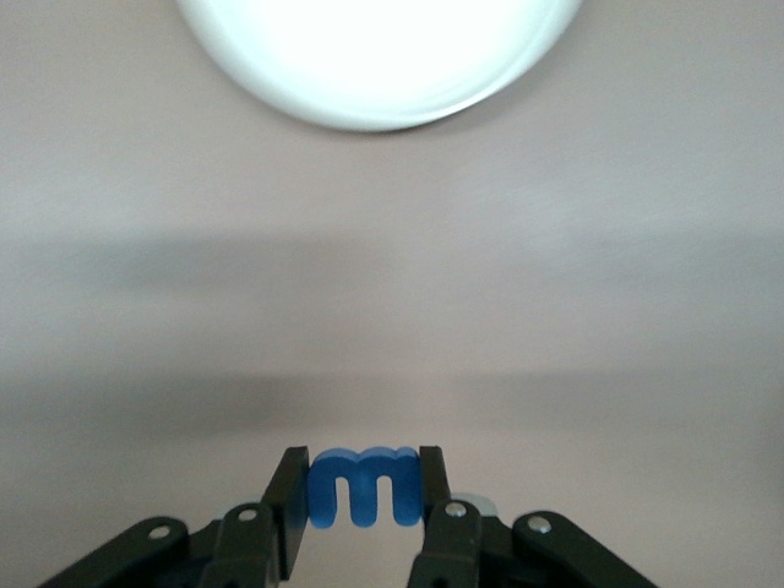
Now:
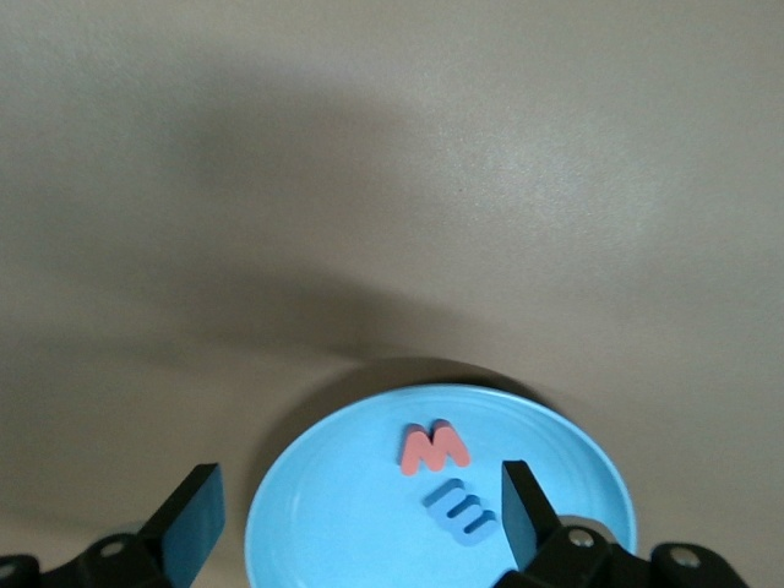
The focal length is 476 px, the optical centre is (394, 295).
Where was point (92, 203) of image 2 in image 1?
[655, 259]
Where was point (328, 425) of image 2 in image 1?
out of view
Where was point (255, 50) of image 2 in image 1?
[766, 106]
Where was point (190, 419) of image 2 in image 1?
[749, 419]
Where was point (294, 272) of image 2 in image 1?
out of view
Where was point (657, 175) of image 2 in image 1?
out of view
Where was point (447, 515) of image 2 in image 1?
out of view
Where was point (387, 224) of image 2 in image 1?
out of view
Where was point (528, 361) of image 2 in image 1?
out of view
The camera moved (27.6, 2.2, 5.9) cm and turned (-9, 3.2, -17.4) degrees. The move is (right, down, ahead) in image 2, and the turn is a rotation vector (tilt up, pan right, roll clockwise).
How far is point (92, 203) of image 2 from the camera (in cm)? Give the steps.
In image 1: (655, 259)
Lens distortion: small
With the camera's turn undone = (655, 259) rotated by (9, -3.2, 17.4) degrees = (634, 261)
Shift in x = 634 − 92 = 542 px
Pixels from centre = 634 − 394 = 240 px
Depth = (focal length × move right − pixels from centre × move ahead) / shift = (476 × 27.6 − 240 × 5.9) / 542 = (13137.6 − 1416) / 542 = 11721.6 / 542 = 21.6 cm
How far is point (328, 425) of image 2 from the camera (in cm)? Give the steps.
In image 1: out of view, so can't triangulate
Depth by eye ≈ 22.5 cm
